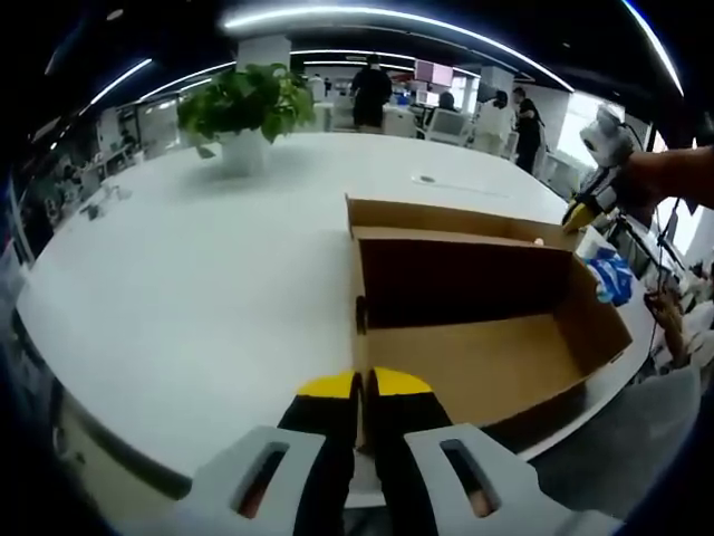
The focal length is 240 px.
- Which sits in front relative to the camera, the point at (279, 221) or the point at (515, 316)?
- That's the point at (515, 316).
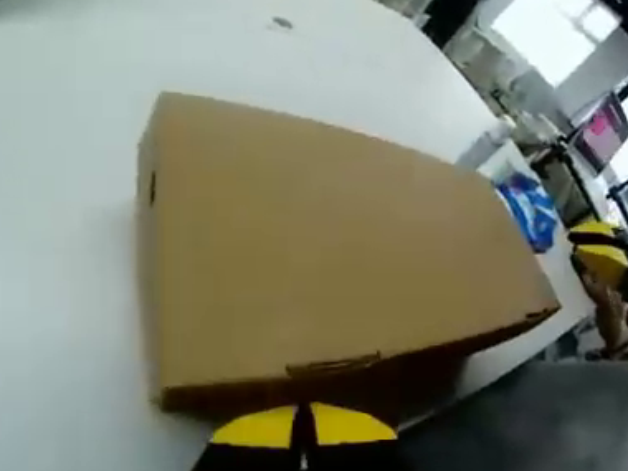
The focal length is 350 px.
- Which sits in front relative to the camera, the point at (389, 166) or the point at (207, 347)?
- That's the point at (207, 347).
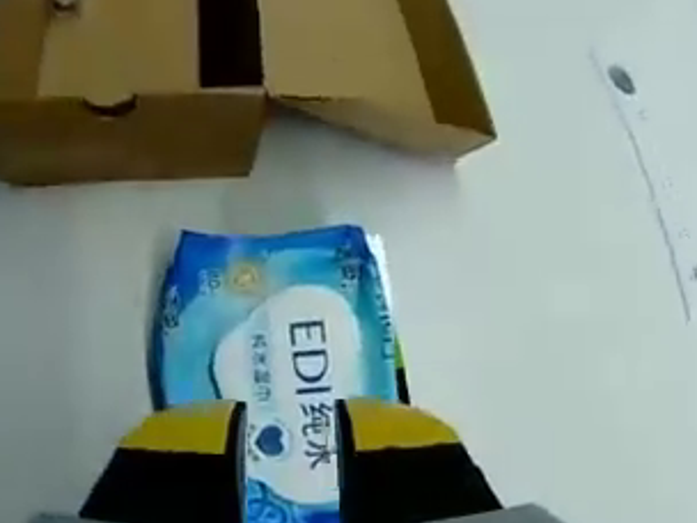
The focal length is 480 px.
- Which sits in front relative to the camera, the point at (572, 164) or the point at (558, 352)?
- That's the point at (558, 352).
